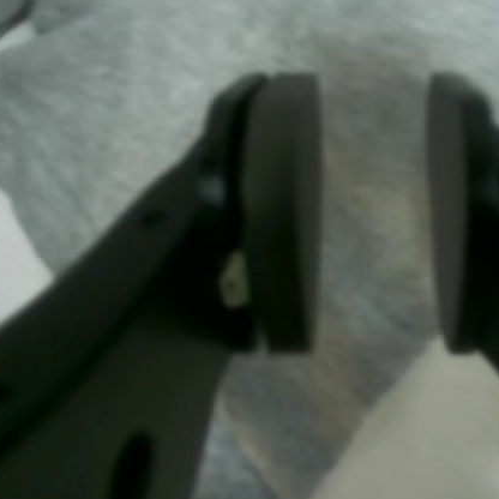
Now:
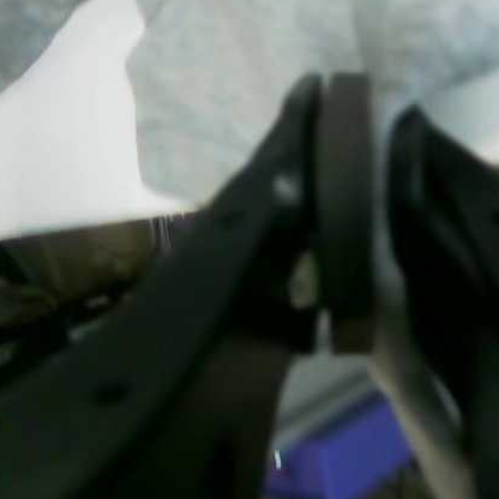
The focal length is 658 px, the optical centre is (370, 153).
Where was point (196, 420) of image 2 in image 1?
on the gripper
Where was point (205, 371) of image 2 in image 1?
on the gripper
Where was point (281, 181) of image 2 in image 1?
on the gripper
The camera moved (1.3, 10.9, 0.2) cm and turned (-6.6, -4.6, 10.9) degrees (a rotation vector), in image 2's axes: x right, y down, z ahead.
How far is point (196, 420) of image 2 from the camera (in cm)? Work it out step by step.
In image 1: it moves with the camera, so can't triangulate
Depth ≈ 6.3 cm
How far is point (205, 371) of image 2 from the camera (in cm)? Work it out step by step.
In image 1: it moves with the camera, so can't triangulate
Depth ≈ 6.4 cm
